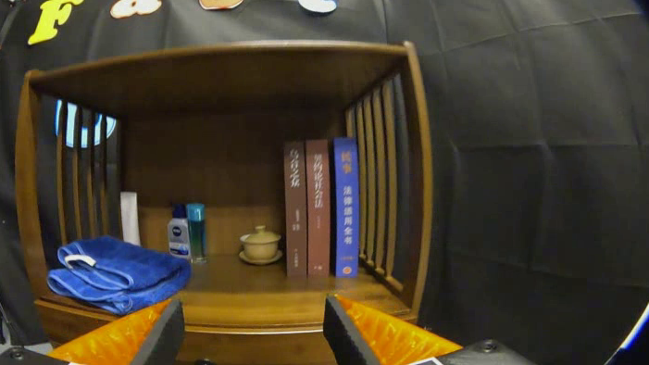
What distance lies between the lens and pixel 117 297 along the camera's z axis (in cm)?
29.3

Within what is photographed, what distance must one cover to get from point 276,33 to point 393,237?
3.245 feet

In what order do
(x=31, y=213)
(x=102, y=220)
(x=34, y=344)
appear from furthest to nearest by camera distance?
(x=34, y=344) > (x=102, y=220) > (x=31, y=213)

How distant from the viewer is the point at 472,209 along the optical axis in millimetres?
869

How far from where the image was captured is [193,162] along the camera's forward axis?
0.624 m

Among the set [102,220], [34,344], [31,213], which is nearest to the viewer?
[31,213]

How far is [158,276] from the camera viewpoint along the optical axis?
367 millimetres

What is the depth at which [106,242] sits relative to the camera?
0.406 meters

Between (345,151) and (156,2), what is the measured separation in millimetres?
1140

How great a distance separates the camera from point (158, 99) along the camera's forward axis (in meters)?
0.467

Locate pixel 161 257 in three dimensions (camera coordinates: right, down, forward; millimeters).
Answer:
(-250, 138, 413)

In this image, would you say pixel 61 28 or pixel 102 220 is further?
pixel 61 28

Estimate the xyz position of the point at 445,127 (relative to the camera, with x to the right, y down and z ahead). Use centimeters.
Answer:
(42.1, -20.7, 96.3)

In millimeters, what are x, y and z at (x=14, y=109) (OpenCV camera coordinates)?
(-1237, -356, 711)

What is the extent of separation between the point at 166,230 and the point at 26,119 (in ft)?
1.400

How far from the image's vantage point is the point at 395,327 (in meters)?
0.108

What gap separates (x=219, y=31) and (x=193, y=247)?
931mm

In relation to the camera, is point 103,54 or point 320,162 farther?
point 103,54

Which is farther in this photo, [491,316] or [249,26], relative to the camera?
[249,26]

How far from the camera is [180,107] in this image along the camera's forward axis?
0.550 m

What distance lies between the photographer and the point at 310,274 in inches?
20.19

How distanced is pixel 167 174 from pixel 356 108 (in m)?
0.446

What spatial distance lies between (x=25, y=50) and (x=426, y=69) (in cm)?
171.5
